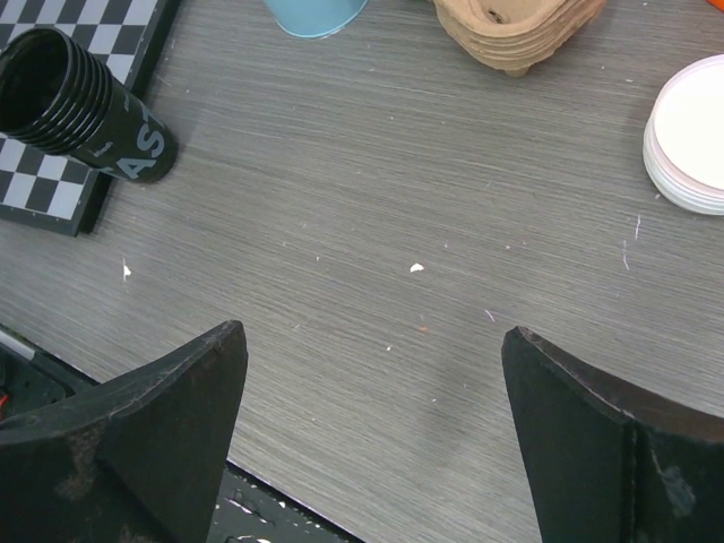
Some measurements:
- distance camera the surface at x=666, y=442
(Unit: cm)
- 6.4 cm
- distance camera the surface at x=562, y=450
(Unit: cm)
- 9.9 cm
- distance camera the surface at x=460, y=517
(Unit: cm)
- 31.3 cm
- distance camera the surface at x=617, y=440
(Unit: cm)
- 7.7 cm
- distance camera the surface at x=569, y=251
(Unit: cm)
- 33.0 cm
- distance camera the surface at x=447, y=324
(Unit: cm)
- 34.7 cm
